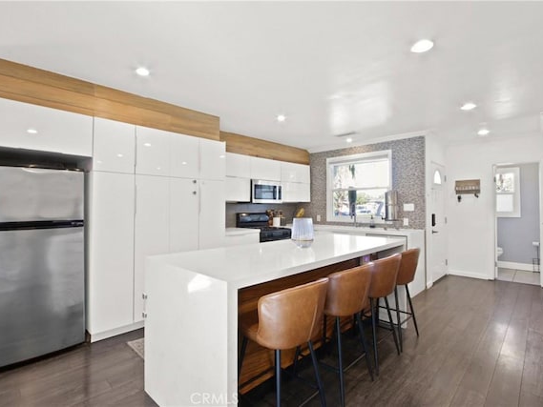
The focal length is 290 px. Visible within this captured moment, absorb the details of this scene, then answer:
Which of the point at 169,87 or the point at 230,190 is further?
the point at 230,190

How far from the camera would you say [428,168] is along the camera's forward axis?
4.67m

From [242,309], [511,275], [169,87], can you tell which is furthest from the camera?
[511,275]

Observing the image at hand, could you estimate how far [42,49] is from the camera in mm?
2210

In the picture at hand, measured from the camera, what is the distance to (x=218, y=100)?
3299 mm

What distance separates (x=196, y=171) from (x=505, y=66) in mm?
3201

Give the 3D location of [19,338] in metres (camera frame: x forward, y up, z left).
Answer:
(2.30, -1.10, 2.05)

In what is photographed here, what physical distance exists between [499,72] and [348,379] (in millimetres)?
2942

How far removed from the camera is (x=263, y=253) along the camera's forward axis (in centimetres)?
221

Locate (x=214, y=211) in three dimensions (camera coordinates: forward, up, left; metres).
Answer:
(3.71, -0.10, 0.74)

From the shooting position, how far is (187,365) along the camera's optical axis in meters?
1.60

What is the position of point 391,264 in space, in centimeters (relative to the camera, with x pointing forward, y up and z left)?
(239, -50, -98)

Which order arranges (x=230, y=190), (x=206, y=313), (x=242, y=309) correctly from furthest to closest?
(x=230, y=190), (x=242, y=309), (x=206, y=313)

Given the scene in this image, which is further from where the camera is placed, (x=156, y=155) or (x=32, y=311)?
(x=156, y=155)

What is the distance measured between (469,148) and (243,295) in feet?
17.8

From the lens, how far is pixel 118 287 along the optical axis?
2872 mm

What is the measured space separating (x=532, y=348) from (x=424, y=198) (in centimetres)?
237

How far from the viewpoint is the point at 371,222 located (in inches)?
208

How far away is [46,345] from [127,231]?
3.79 feet

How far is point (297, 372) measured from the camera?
87.6 inches

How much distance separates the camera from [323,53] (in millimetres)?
2310

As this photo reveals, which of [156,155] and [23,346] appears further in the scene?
[156,155]

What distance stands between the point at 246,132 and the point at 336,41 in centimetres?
275
